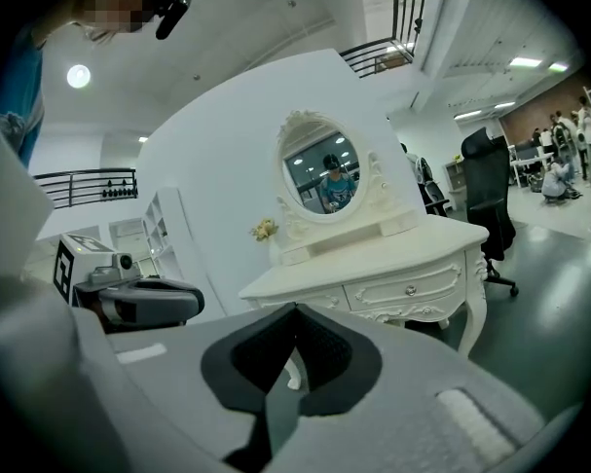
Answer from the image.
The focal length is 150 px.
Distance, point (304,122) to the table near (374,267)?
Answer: 836 mm.
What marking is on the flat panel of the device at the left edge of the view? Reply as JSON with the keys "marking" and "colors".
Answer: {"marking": "blocky square marker pattern", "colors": ["black", "white"]}
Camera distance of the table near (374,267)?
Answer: 419 mm.
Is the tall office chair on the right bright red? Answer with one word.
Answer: No
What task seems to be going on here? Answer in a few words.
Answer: Using grippers near a dressing table
